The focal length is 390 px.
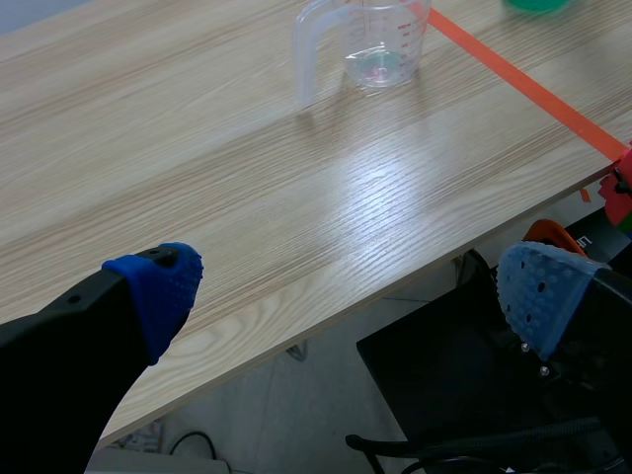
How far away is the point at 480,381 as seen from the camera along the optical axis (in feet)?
1.449

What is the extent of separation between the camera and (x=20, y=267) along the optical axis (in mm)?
326

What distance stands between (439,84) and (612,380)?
0.350m

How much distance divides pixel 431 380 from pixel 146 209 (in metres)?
0.360

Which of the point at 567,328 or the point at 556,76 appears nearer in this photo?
the point at 567,328

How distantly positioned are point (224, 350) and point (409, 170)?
0.662 ft

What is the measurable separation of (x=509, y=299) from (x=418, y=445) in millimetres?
373

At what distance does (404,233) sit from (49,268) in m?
0.292

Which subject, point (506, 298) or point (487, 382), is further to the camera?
point (487, 382)

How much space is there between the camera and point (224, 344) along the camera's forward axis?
26.8cm

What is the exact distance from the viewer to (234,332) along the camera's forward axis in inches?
10.70

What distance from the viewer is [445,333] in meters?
0.476

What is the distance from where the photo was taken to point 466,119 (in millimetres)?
343

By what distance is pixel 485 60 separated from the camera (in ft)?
1.242

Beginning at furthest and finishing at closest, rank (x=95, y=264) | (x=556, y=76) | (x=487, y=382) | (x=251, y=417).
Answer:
(x=251, y=417) > (x=487, y=382) > (x=556, y=76) > (x=95, y=264)

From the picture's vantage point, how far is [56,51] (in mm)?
498

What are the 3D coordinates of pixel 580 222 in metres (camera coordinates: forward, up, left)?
(0.520, 0.030, -0.353)

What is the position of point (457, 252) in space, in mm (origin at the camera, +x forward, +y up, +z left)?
(288, -6, -103)

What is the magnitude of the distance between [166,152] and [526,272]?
0.353 m

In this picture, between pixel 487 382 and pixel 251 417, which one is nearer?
pixel 487 382

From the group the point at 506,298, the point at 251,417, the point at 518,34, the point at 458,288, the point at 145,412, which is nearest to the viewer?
the point at 506,298

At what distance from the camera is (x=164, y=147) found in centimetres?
37.7

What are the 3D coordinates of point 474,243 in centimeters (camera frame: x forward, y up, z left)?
(29.0, 0.1, -11.6)
